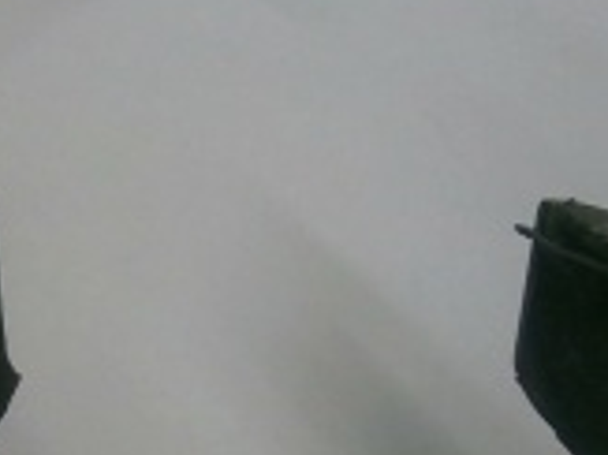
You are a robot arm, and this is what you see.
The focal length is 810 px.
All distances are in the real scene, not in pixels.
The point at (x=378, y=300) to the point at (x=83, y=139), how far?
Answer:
8.7 centimeters
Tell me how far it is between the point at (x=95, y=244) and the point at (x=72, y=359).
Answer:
2.9 centimeters
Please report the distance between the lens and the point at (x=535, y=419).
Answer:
14.7 centimeters
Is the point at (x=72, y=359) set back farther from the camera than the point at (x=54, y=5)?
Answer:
no
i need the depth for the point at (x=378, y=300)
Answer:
16.4 centimeters
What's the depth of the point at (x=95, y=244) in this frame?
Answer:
18.2 centimeters
